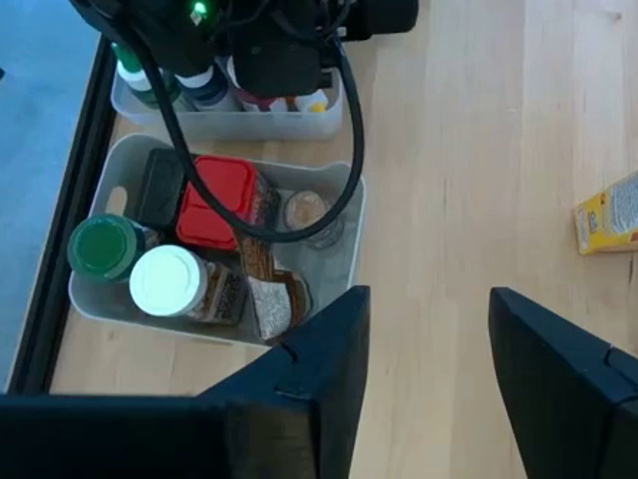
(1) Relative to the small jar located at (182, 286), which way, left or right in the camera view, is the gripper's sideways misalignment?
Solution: right
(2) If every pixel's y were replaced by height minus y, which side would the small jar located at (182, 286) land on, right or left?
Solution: left
